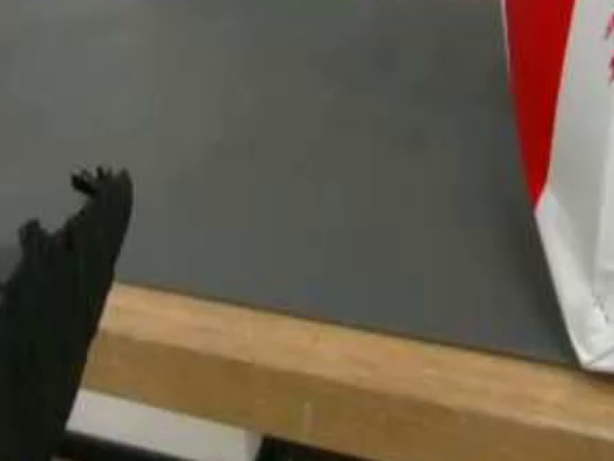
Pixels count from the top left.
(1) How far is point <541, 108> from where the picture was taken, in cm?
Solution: ~20.2 cm
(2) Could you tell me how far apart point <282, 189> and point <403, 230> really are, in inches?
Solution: ~2.3 in
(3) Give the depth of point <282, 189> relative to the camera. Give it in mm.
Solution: ~304 mm
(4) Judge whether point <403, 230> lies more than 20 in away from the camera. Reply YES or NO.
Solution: NO
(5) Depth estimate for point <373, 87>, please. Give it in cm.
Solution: ~40.1 cm
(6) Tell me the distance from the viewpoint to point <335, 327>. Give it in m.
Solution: ~0.228 m
